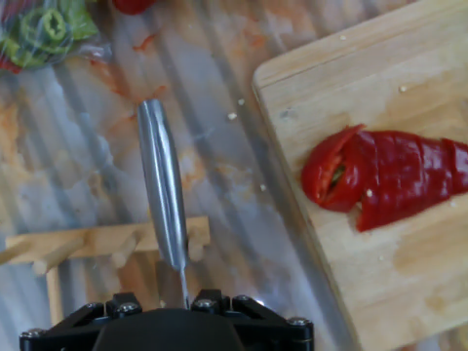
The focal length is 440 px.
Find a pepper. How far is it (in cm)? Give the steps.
Position in the image: (402, 171)
Edges: (377, 131), (406, 217)
Apparent size = sqrt((406 - 377)**2 + (217 - 131)**2) = 91 px
True size ~ 6.6 cm
Depth = focal length * true size / apparent size = 440 * 6.6 / 91 = 31.9 cm
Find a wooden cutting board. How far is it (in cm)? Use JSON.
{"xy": [386, 76], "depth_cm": 32.8}
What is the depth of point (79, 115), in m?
0.36
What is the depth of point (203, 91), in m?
0.35
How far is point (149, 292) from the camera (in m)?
0.35
